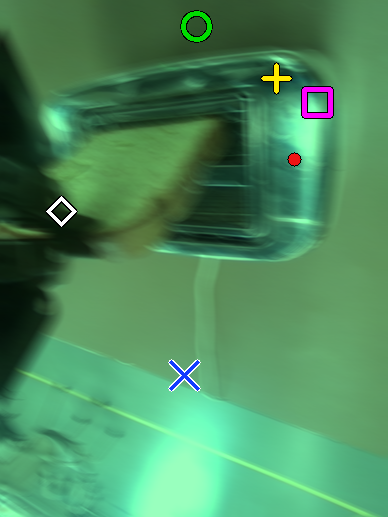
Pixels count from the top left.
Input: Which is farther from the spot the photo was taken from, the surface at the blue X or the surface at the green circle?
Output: The surface at the blue X
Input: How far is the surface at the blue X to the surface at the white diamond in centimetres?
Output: 67.7 cm
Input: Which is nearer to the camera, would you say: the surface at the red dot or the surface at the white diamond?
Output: The surface at the white diamond
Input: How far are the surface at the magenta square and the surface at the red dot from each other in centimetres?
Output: 3.6 cm
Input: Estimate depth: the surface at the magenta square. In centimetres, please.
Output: 19.2 cm
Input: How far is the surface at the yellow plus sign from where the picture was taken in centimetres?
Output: 19.2 cm
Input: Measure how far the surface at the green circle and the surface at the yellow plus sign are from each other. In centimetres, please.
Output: 22.6 cm
